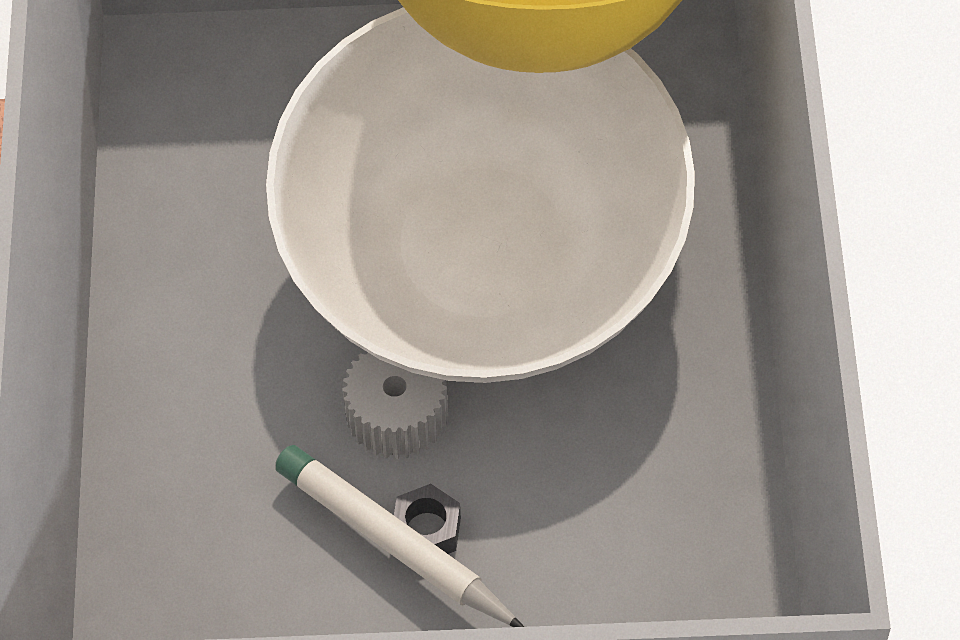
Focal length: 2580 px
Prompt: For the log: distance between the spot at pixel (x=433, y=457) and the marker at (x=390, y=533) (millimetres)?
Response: approximately 56 millimeters

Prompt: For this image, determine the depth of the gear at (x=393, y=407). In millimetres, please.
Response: approximately 1045 millimeters

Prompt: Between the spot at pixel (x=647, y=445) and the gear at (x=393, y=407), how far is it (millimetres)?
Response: approximately 106 millimeters

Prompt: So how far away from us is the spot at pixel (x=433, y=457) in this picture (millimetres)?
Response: approximately 1059 millimeters

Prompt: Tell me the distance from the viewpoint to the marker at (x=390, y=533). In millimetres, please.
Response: approximately 1013 millimeters

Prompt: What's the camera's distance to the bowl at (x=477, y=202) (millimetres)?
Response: approximately 1096 millimeters

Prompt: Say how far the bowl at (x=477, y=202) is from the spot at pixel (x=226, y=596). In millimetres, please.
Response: approximately 200 millimeters

